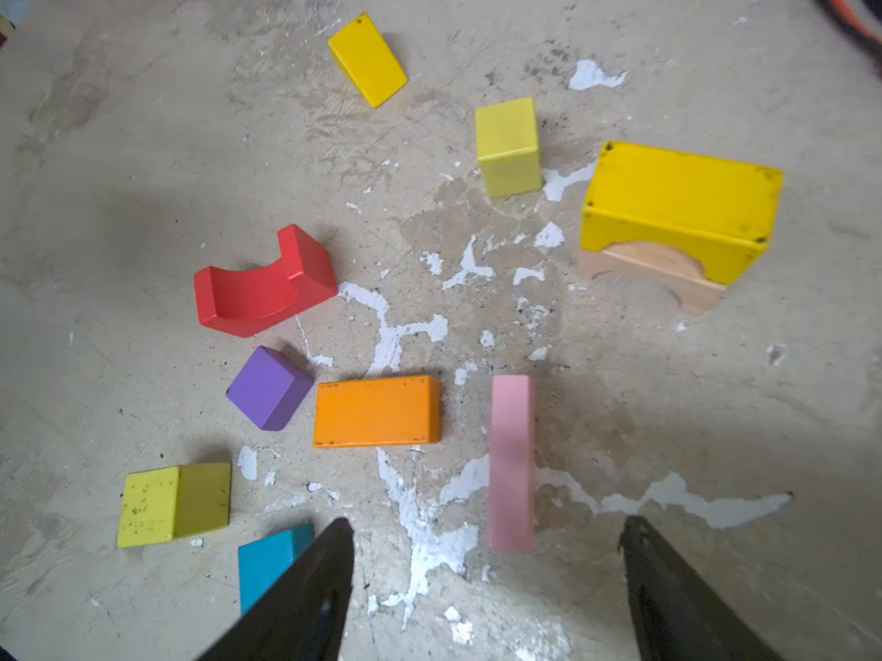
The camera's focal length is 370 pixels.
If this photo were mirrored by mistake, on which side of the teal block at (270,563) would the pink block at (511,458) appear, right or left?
left
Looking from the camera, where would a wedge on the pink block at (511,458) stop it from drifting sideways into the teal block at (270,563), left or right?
left
